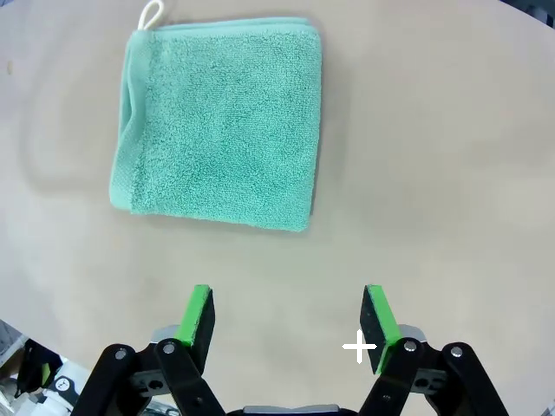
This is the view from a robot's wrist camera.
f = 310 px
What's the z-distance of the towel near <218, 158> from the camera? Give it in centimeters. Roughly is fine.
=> I'd say 25 centimeters.
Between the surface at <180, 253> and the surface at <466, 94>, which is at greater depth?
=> The more distant is the surface at <180, 253>.
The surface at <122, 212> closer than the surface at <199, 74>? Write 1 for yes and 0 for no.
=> 0
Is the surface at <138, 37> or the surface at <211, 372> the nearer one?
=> The surface at <138, 37> is nearer.
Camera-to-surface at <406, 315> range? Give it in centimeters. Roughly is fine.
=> It's about 30 centimeters away.
